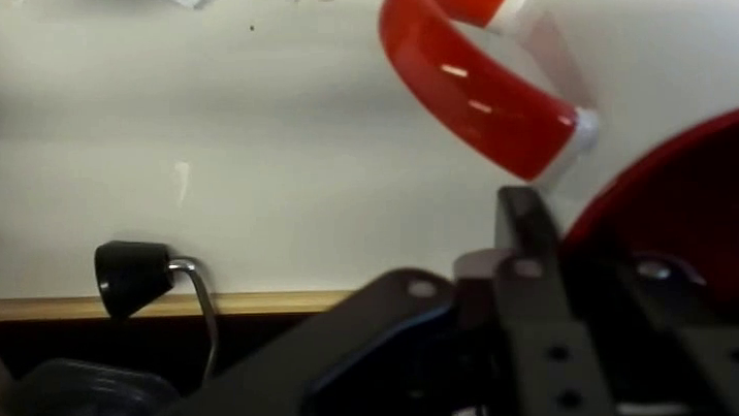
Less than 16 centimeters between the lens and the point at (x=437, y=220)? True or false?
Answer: false
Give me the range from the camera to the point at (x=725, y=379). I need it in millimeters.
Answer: 92 millimeters
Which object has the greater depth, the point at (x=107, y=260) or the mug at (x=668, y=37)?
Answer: the point at (x=107, y=260)
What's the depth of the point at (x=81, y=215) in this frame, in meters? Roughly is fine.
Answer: 0.38 meters
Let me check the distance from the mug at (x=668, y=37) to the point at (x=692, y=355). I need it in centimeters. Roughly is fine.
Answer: 8 centimeters
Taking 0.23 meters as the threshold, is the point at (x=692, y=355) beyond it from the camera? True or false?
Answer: false
